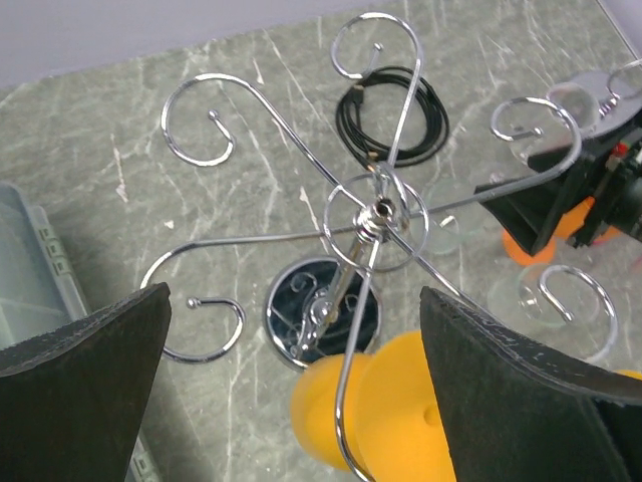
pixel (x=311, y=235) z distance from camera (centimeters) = 55.3
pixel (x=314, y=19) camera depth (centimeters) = 68.1
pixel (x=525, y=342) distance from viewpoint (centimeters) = 9.6
